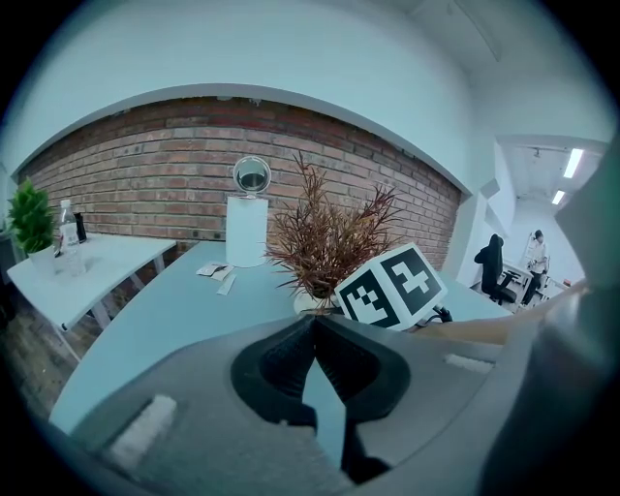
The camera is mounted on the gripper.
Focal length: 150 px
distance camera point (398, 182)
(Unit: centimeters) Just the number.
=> 79.1
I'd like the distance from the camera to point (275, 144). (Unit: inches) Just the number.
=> 22.0
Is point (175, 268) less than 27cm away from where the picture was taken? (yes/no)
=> No
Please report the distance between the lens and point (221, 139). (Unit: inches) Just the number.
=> 19.1
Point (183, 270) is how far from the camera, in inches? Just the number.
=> 13.3
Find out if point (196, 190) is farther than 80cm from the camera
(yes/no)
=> No
